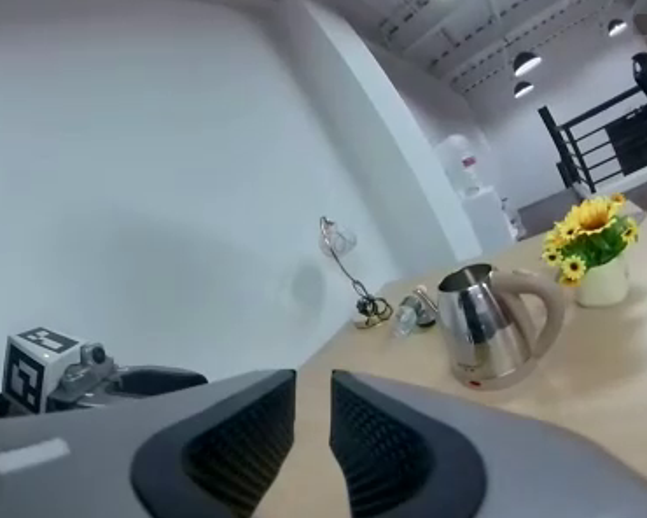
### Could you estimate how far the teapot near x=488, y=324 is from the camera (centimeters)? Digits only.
34.9

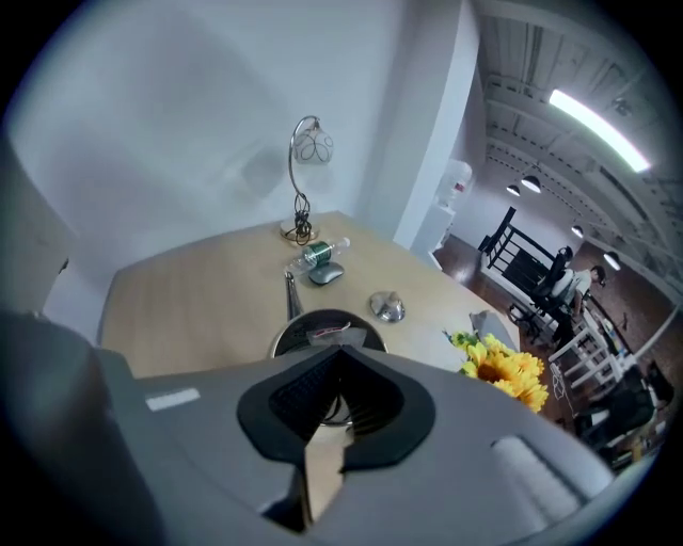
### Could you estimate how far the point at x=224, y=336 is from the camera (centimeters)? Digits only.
25.5

